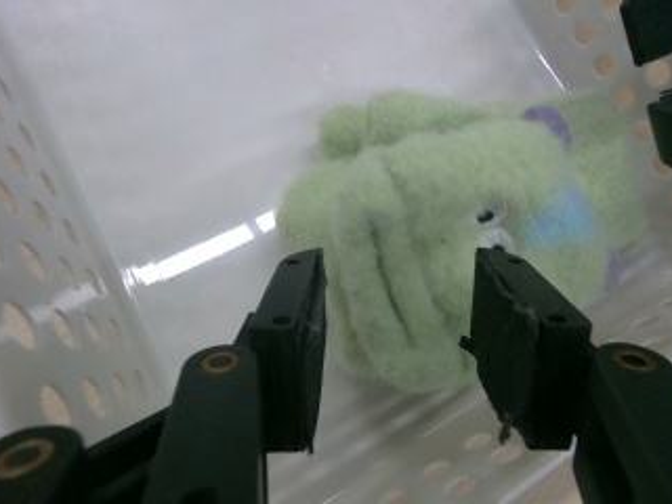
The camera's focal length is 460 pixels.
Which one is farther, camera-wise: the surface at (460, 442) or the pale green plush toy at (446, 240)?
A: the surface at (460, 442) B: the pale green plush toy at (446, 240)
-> A: the surface at (460, 442)
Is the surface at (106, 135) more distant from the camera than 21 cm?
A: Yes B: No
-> B: No
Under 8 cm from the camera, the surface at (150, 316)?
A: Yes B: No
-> B: No
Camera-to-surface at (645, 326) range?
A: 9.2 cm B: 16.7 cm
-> B: 16.7 cm
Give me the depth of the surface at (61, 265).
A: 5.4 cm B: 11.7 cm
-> B: 11.7 cm
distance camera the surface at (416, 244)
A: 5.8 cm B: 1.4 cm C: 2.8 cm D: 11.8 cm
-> D: 11.8 cm
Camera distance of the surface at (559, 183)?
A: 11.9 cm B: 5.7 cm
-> A: 11.9 cm
